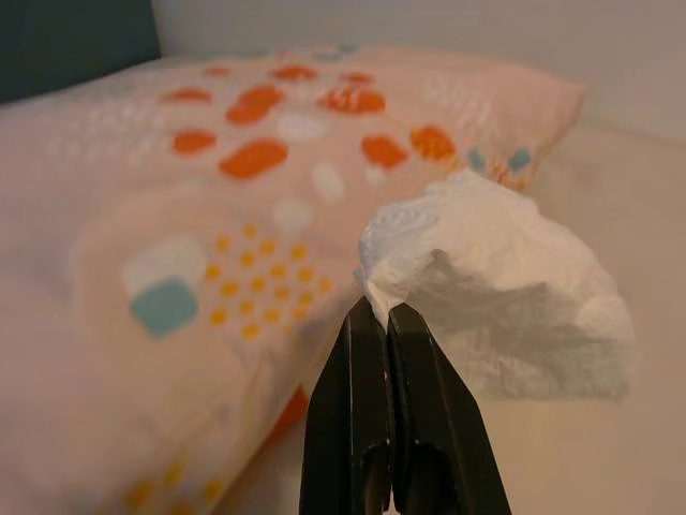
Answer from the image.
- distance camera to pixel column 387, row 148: 25.8 centimetres
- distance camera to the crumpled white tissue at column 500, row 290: 11.5 centimetres
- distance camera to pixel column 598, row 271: 13.0 centimetres
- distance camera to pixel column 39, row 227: 17.4 centimetres
